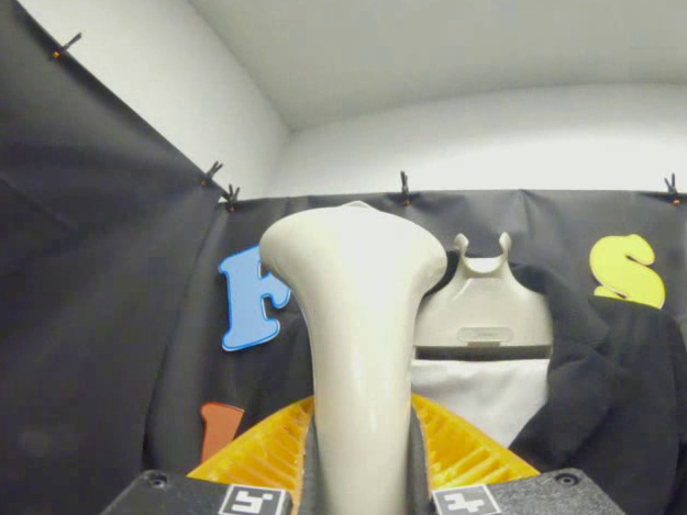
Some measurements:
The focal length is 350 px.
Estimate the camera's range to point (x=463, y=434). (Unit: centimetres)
about 9.8 cm

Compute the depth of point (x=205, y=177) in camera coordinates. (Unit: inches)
about 39.9 in

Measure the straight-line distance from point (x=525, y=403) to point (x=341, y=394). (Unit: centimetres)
about 18.0 cm

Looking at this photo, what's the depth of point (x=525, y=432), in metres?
about 0.191 m

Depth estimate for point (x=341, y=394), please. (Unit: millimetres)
about 112 mm

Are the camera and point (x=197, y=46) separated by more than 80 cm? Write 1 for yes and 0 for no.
1

